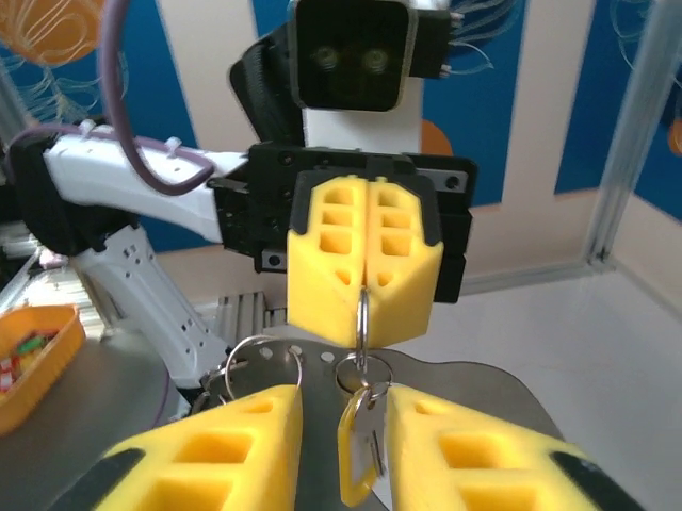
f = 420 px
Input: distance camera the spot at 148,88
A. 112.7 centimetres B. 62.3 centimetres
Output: B. 62.3 centimetres
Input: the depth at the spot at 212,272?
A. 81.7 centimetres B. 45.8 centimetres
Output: A. 81.7 centimetres
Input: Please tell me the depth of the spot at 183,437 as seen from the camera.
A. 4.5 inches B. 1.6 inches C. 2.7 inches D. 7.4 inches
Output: C. 2.7 inches
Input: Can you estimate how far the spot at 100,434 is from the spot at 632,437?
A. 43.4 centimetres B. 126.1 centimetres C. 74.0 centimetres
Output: C. 74.0 centimetres
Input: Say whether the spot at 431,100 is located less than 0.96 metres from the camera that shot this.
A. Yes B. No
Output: A. Yes
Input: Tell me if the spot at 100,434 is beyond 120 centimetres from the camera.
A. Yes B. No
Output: B. No
